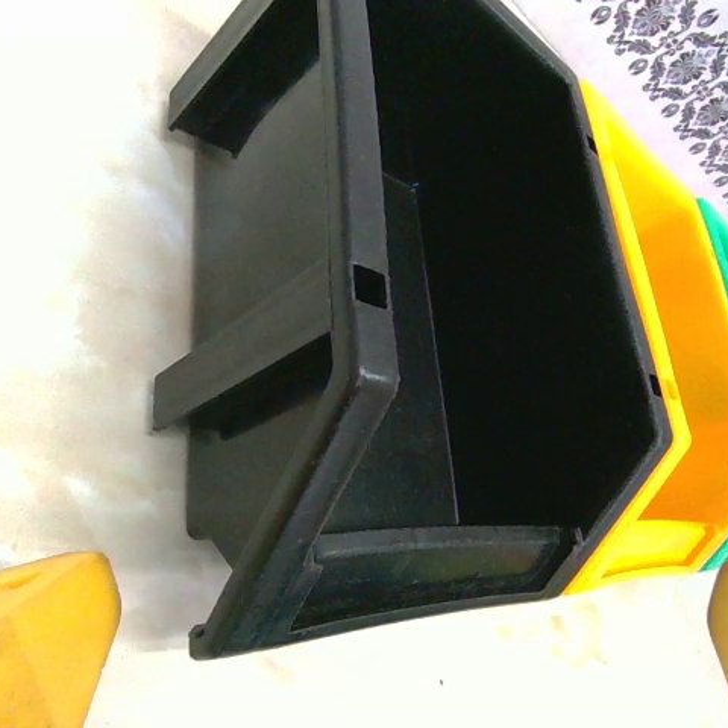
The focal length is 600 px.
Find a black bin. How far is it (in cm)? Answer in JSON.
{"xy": [413, 401], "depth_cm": 21.3}
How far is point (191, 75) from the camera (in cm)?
17.0
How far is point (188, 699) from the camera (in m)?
0.133
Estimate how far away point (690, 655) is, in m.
0.313
